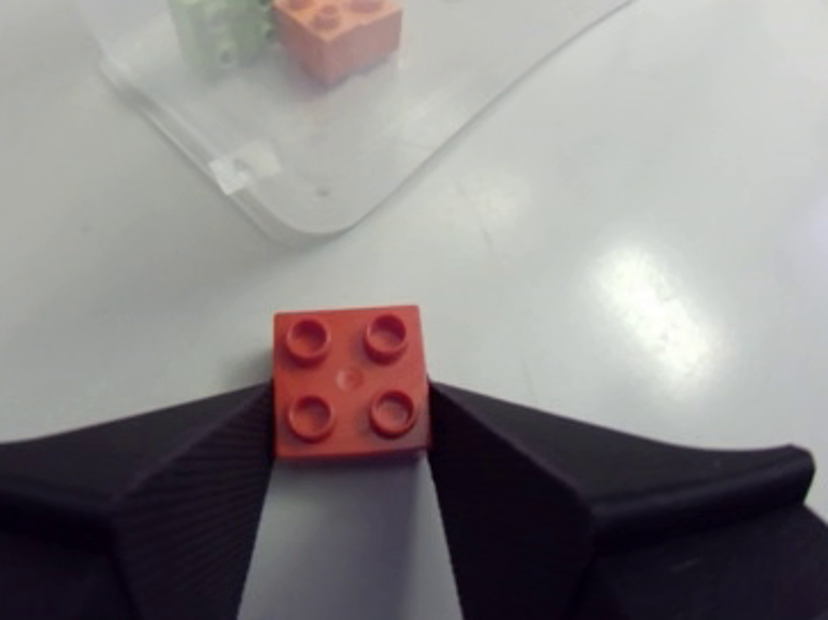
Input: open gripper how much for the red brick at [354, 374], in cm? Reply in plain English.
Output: I'd estimate 3 cm.
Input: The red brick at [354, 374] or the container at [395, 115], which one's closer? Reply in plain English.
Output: Going with the red brick.
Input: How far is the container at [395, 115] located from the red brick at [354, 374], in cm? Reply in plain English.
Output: 9 cm
